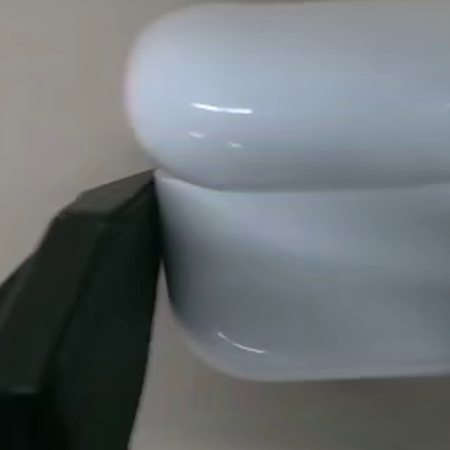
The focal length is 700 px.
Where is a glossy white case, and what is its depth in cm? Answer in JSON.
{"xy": [348, 147], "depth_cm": 7.6}
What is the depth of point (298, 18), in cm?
7.8
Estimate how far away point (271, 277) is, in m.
0.086
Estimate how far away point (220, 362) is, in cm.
9.1
